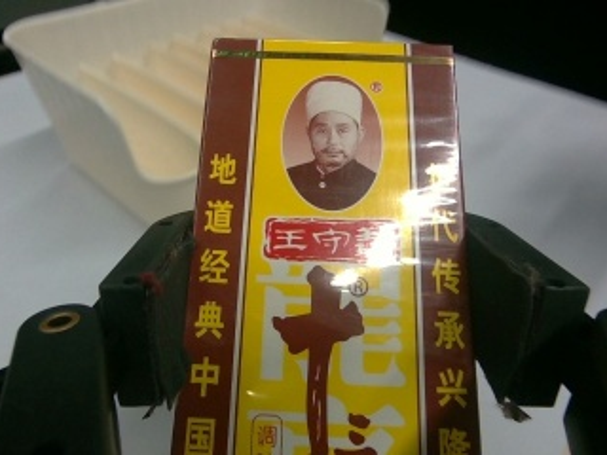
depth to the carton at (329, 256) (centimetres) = 7.9
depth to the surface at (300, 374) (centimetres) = 7.4
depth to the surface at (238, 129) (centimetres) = 8.7
